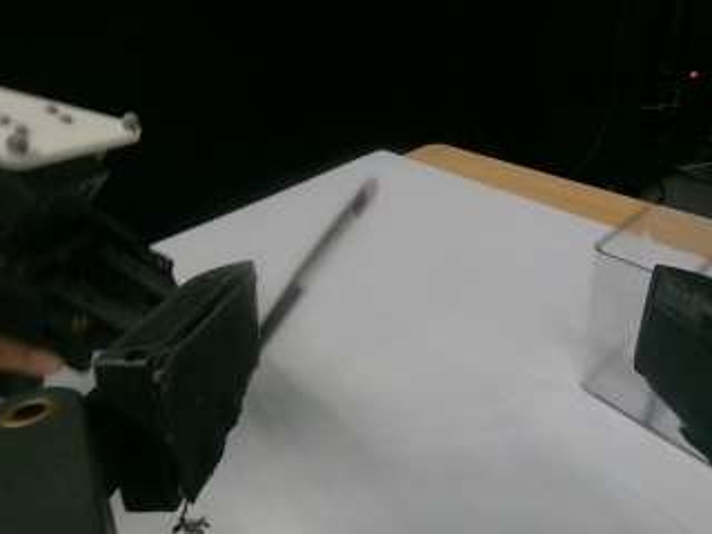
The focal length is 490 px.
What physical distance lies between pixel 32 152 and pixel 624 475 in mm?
304

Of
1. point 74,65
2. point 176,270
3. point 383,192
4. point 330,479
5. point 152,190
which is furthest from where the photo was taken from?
point 152,190

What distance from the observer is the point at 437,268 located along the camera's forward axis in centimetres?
41.5

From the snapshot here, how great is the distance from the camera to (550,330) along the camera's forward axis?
0.331 m

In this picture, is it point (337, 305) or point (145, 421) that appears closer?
point (145, 421)

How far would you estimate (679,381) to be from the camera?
0.259 feet

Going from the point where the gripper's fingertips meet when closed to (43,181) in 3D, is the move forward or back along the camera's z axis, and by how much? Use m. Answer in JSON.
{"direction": "forward", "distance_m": 0.094}

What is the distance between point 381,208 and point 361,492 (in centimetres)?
32.6

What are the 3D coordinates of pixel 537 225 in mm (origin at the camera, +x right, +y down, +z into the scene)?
(171, -39, 443)

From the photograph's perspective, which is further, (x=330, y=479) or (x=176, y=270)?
(x=176, y=270)

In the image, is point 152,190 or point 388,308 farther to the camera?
point 152,190

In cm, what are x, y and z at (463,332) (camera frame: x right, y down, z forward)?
(7.8, 4.7, 34.4)

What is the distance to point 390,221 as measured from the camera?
0.498 meters

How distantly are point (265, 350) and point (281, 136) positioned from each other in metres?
0.746

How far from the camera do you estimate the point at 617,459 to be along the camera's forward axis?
0.802 feet

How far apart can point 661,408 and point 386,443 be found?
152 millimetres

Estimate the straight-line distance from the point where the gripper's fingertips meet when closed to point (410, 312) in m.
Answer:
0.265

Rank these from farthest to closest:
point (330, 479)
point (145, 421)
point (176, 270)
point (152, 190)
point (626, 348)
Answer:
1. point (152, 190)
2. point (176, 270)
3. point (330, 479)
4. point (626, 348)
5. point (145, 421)

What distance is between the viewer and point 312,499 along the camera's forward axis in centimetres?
26.2

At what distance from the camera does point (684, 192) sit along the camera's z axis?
5.354 feet

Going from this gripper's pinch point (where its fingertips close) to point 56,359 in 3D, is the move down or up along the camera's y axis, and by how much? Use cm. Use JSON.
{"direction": "down", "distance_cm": 3.3}

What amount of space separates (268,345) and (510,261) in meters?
0.211

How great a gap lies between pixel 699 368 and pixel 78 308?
21.6 cm

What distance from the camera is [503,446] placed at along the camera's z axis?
264mm

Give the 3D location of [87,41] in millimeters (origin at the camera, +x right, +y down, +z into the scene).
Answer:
(-405, -343, 769)

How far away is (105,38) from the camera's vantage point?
782 mm

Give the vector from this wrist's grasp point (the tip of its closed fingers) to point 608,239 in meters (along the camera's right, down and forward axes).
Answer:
(0.110, -0.021, 0.125)
